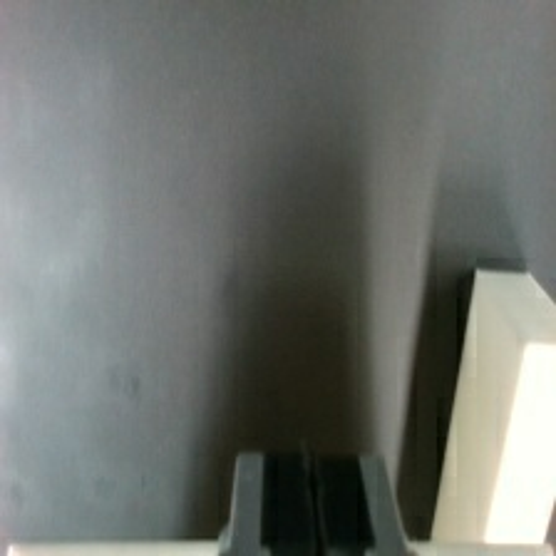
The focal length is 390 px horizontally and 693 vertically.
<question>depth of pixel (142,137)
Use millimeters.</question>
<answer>121 mm</answer>
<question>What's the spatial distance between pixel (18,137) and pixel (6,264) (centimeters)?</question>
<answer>2.6 cm</answer>
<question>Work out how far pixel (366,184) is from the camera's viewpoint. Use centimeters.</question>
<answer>12.9 cm</answer>
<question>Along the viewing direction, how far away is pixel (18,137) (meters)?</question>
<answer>0.118 m</answer>
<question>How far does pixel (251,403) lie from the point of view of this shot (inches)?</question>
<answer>5.8 in</answer>
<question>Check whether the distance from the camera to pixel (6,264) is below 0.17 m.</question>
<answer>Yes</answer>
